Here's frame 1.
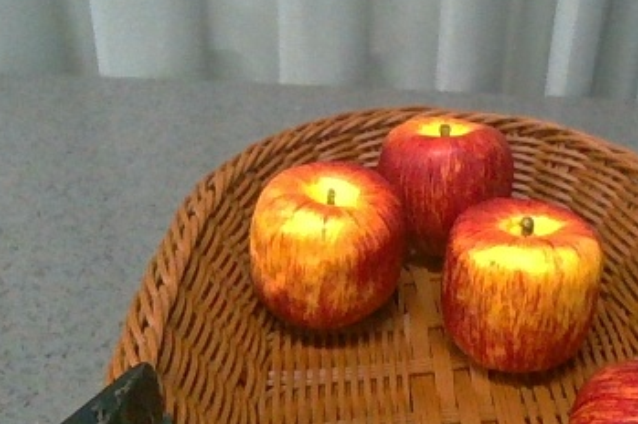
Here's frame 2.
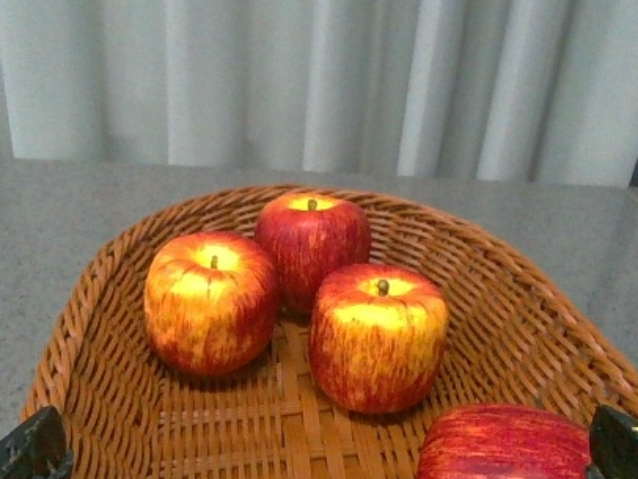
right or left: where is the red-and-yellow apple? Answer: Left
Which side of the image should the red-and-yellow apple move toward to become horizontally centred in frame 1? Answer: Left
